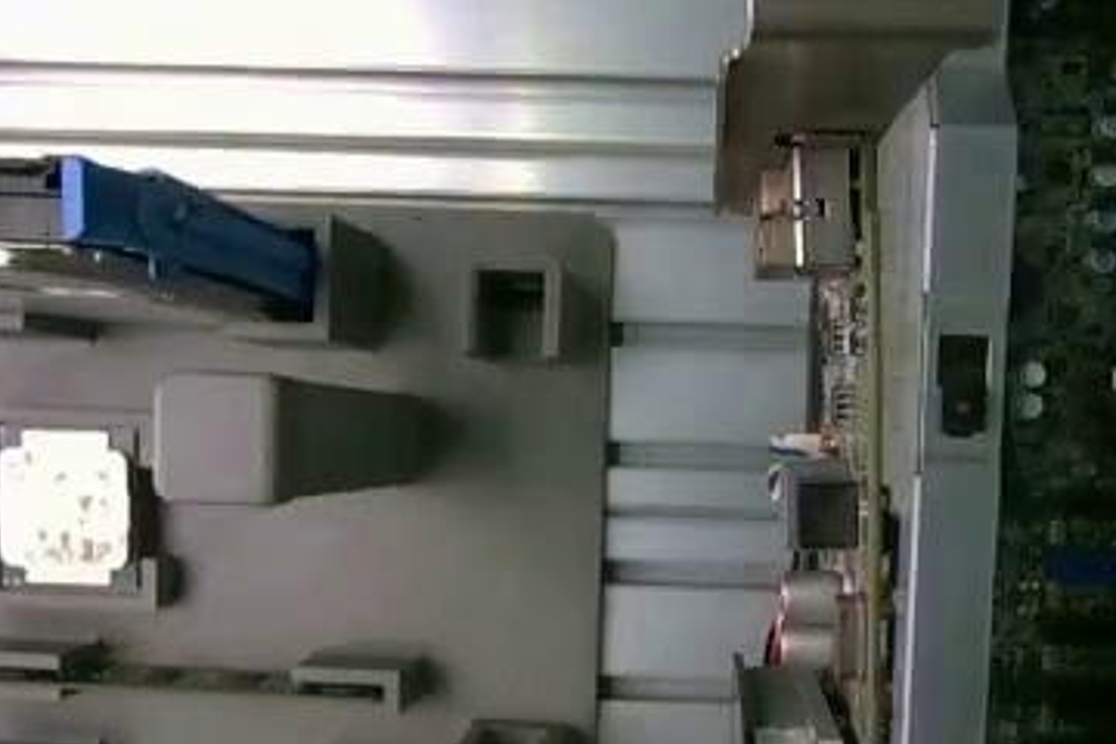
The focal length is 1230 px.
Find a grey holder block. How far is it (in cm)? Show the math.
Pixel: (243, 441)
Edges: (289, 501), (295, 384)
Size in pixels = sqrt((295 - 289)^2 + (501 - 384)^2) = 117 px
Physical size ≈ 2.7 cm
Depth = focal length * physical size / size in pixels = 1230 * 2.7 / 117 = 28.4 cm
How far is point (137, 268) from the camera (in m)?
0.27
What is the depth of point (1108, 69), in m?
0.38
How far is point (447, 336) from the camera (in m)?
0.40
